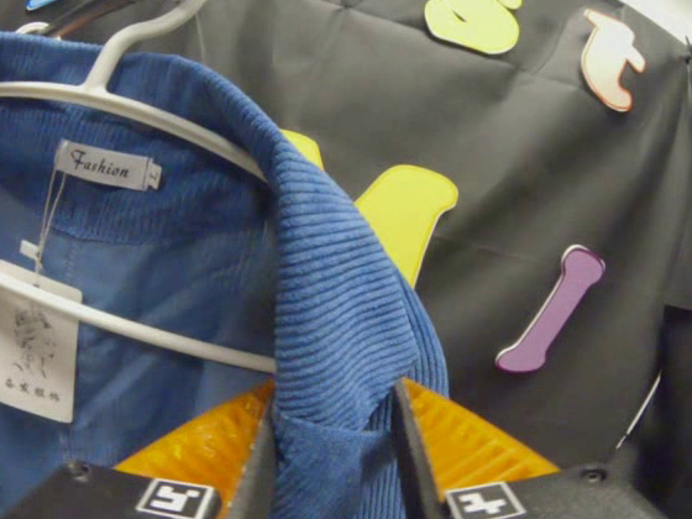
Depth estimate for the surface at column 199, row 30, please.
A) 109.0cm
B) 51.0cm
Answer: B
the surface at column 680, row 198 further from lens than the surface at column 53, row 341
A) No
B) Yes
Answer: B
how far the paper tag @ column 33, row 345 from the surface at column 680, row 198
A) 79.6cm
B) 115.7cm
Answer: B
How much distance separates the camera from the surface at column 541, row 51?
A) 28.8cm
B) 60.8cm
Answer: B
